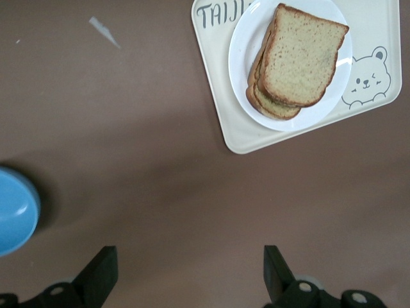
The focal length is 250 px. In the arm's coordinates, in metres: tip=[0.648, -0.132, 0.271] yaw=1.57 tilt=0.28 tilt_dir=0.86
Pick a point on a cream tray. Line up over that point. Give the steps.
Cream tray: at (243, 138)
Spot straight below the gripper: (166, 152)
Error right in the picture ≈ 0.138 m
Error up in the picture ≈ 0.016 m
Picture right, in the arm's axes = (cos(yaw), sin(yaw)) = (cos(1.57), sin(1.57)) = (0.001, 1.000)
Picture up, in the arm's axes = (-sin(yaw), cos(yaw)) = (-1.000, 0.001)
Move = error right × picture right + error up × picture up = 0.138 × (0.001, 1.000) + 0.016 × (-1.000, 0.001) = (-0.016, 0.138) m
Goal = tip + move = (0.648, -0.132) + (-0.016, 0.138) = (0.632, 0.006) m
Distance to move = √((-0.016)² + 0.138²) = 0.139 m
Lined up to begin with (within 0.02 m)? 0.139 ≥ 0.02, so no
